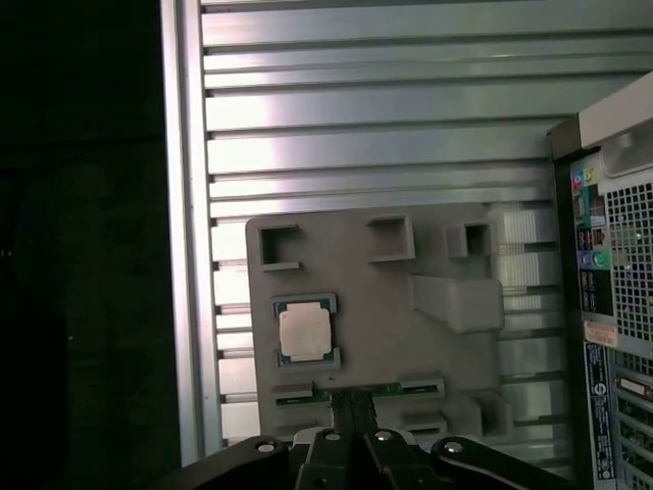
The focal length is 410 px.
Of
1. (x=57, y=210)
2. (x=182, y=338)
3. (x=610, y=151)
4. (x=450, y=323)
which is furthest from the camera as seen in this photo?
(x=57, y=210)

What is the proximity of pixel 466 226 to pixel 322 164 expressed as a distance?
0.138m

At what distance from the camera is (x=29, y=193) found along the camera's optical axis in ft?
3.920

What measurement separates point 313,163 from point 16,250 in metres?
1.225

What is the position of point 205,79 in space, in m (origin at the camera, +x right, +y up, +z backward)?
(-0.110, 0.158, -0.371)

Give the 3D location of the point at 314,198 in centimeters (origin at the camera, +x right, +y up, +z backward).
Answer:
(-1.0, 4.7, -37.1)

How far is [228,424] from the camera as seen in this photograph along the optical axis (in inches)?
14.26

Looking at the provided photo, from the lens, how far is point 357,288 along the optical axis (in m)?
0.362

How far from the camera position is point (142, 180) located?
1.196 metres

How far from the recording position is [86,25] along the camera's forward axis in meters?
1.204

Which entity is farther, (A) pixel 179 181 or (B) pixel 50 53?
(B) pixel 50 53

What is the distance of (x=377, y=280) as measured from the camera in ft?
1.189

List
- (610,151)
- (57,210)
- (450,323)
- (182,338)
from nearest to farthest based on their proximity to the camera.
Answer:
(450,323) < (610,151) < (182,338) < (57,210)

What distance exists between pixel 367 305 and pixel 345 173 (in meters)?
0.122

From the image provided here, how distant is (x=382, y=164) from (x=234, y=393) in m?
0.248

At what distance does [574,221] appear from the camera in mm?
353

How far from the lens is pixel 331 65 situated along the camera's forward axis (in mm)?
374

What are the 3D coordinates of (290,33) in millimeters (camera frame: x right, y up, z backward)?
(-32, 202, -373)

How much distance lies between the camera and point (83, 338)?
46.67 inches

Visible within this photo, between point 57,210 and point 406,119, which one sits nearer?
point 406,119

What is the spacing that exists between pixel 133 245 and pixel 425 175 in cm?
105.6

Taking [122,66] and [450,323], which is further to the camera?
[122,66]

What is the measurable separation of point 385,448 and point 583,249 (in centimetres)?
32.4
